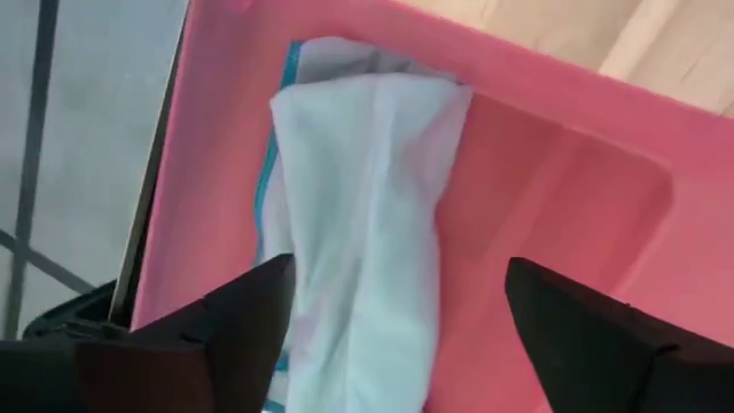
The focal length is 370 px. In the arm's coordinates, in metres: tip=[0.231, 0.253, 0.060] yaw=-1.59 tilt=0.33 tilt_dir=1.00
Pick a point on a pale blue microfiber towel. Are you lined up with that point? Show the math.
Pale blue microfiber towel: pixel (367, 218)
Going straight down, the gripper lands at: (426, 236)
Gap right in the picture ≈ -0.022 m
Gap up in the picture ≈ 0.009 m
Picture right, in the arm's axes = (cos(yaw), sin(yaw)) = (cos(-1.59), sin(-1.59)) = (-0.019, -1.000)
Picture up, in the arm's axes = (-sin(yaw), cos(yaw)) = (1.000, -0.019)
Move = gap right · picture right + gap up · picture up = -0.022 · (-0.019, -1.000) + 0.009 · (1.000, -0.019) = (0.009, 0.022) m
Target = tip + move = (0.231, 0.253) + (0.009, 0.022) = (0.240, 0.275) m
Length of the move = √(0.009² + 0.022²) = 0.024 m
Lined up (within 0.02 m)? 0.024 ≥ 0.02, so no
